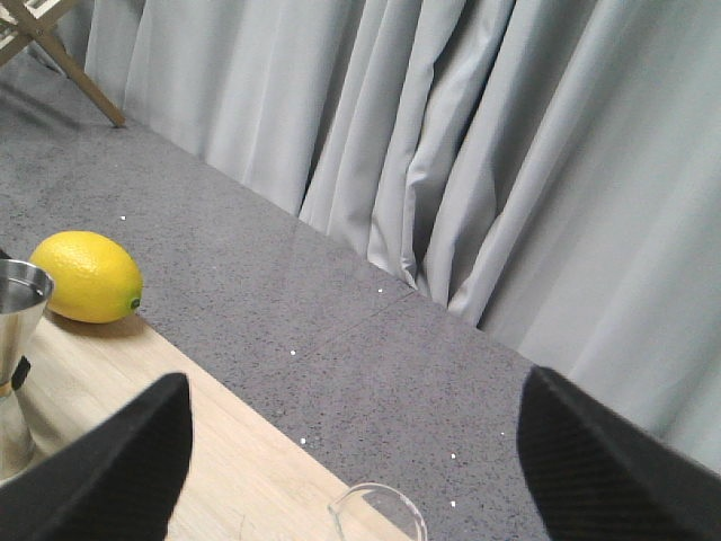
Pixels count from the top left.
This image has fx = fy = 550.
<question>From the tips of the fingers, how far is it to the jigger seen at (26, 284)?</question>
<answer>238mm</answer>
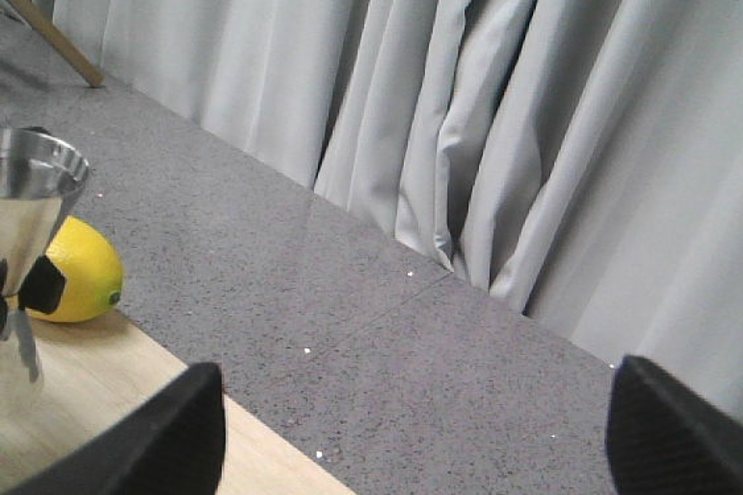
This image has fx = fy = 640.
<question>From the tips of the fingers, how far is it to the jigger seen at (42, 169)?</question>
<answer>203mm</answer>
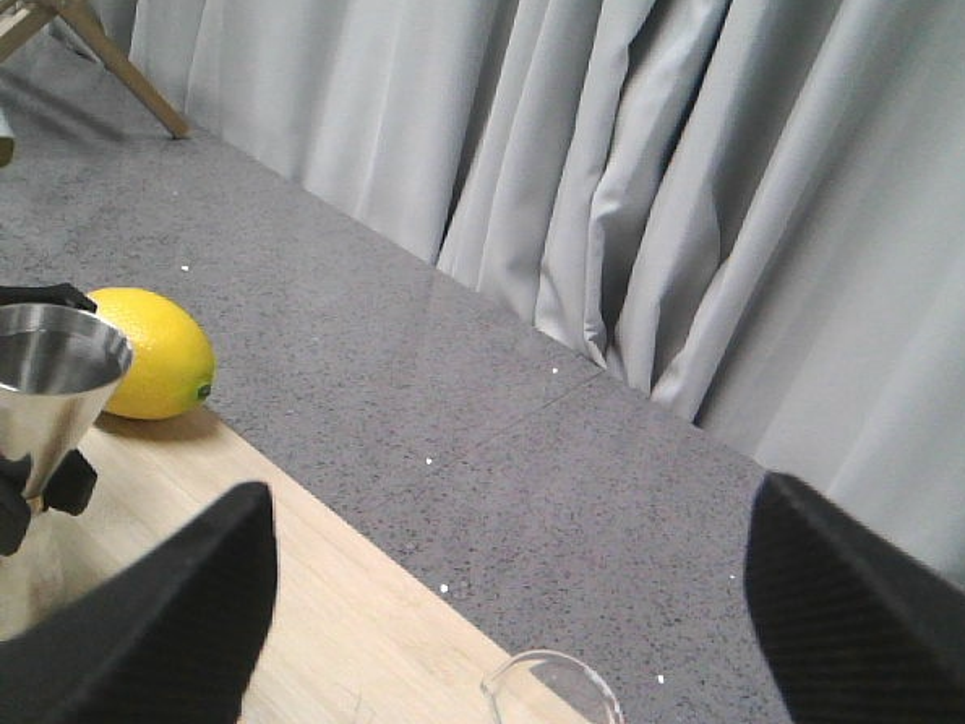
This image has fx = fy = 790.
<question>From the tips of the fingers, how far is it to the lemon seen at (167, 382)?</question>
<answer>340mm</answer>
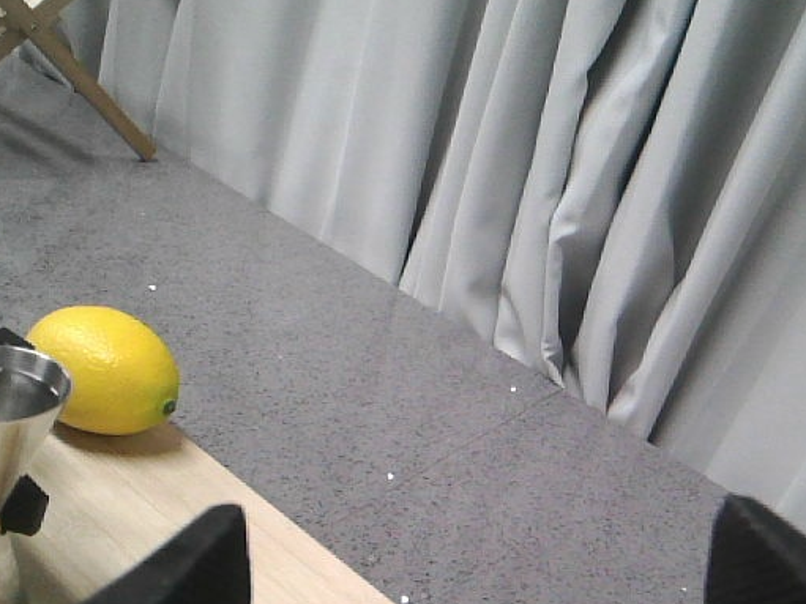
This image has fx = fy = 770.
<question>From the tips of the fingers, how far is it to the jigger seen at (24, 385)?</question>
<answer>238mm</answer>
